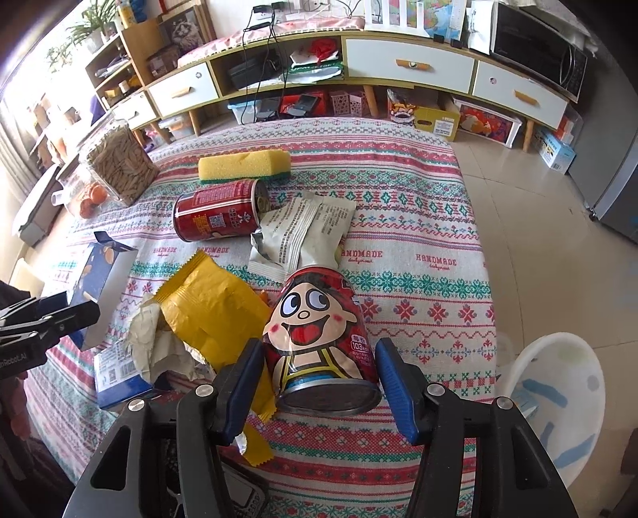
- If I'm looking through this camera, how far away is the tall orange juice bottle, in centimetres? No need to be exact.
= no tall orange juice bottle visible
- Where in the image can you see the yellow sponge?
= 243,165
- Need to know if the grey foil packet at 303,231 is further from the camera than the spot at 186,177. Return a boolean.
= false
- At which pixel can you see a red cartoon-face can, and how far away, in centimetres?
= 323,331, 11 centimetres
